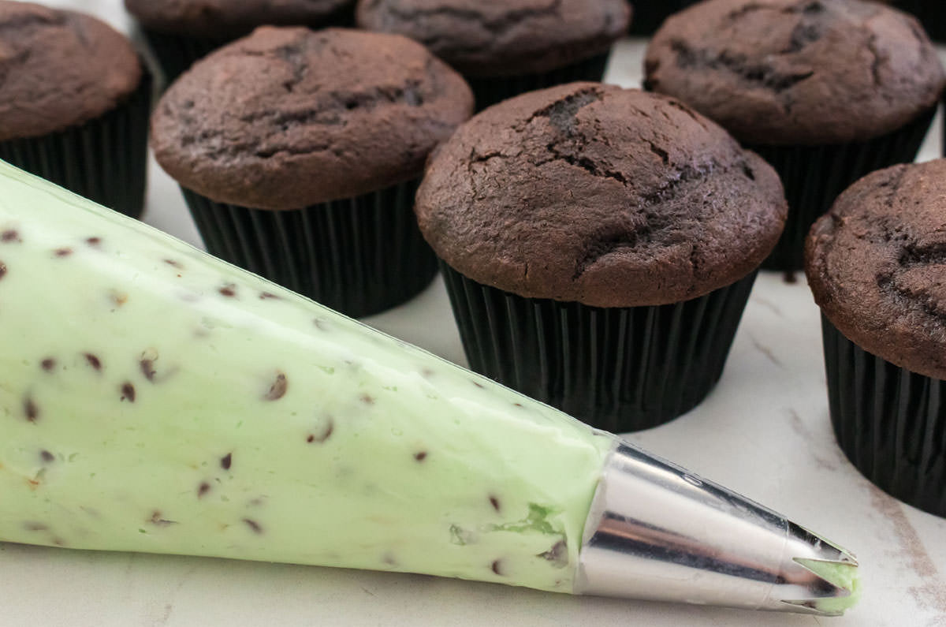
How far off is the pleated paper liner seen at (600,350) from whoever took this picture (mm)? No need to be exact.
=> 276 mm.
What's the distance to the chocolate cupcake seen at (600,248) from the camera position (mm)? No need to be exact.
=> 261 mm.
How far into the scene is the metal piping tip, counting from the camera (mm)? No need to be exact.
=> 231 mm.
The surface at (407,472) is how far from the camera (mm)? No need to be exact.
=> 233 mm.
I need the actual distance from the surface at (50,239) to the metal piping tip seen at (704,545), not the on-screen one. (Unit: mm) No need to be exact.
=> 125 mm.
